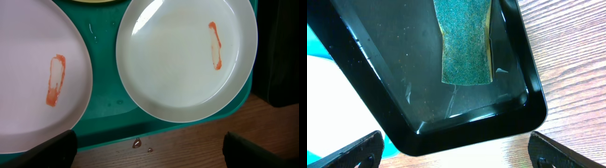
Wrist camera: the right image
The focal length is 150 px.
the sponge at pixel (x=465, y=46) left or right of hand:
right
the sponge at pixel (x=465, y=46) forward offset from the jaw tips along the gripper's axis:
7.4 centimetres
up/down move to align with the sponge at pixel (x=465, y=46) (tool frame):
up: 4.3 centimetres
